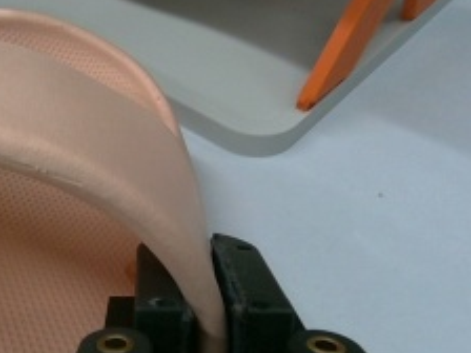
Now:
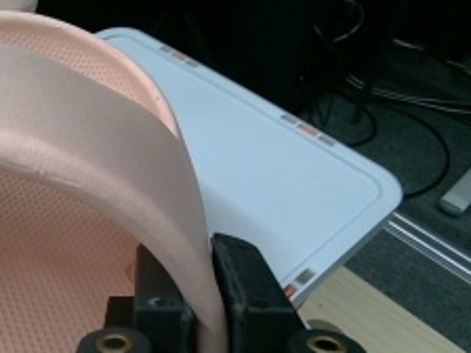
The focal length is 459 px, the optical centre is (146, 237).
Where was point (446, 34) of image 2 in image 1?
out of view
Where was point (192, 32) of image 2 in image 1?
out of view
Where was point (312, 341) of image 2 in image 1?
on the gripper
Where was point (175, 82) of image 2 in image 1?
out of view
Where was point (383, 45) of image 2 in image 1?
out of view
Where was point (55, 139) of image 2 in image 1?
moved
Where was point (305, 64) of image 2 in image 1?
out of view
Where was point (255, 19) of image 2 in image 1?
out of view
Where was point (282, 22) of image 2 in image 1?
out of view
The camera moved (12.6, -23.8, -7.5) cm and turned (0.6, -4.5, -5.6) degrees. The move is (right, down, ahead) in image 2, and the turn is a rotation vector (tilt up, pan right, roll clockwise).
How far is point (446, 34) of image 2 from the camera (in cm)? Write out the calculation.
Same point in image 1: out of view, so can't triangulate
Depth ~ 178.5 cm
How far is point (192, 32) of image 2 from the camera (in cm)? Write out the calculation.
Same point in image 1: out of view, so can't triangulate
Depth ~ 157.3 cm
